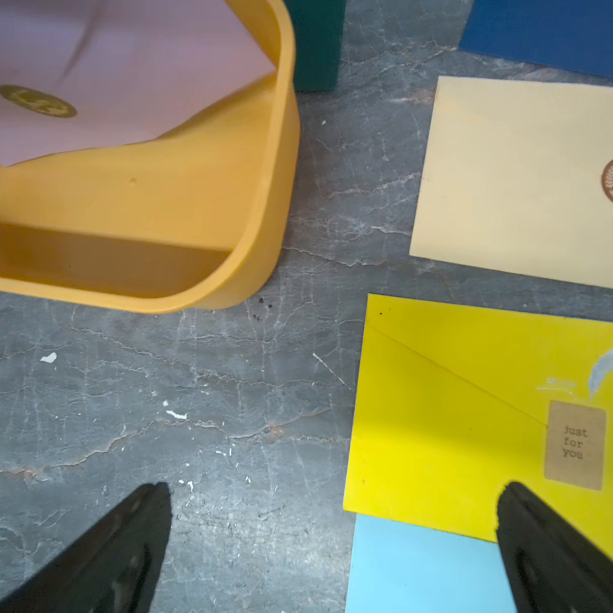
Input: Compute the distance along the gripper's forward axis from the finger tips to the lilac envelope near (90, 80). Answer in a sentence.
Output: It's 15.4 cm.
Input: To get my fingers lined up with the yellow envelope near (595, 382), which way and how far do I move sideways? Tell me briefly.
Output: Approximately 13.4 cm to the right.
Input: The storage box near (275, 159): how far in front of the fingers, along the direction the hand points? Tell me briefly.
Output: Still 9.3 cm.
Input: Shift needed to aim at the storage box near (275, 159), excluding any forward motion? Answer in a sentence.
Output: Jog 2.5 cm to the left and 7.4 cm up.
Input: Compute the distance along the gripper's forward axis from the finger tips to the yellow envelope near (595, 382). Tell me briefly.
Output: 8.0 cm forward.
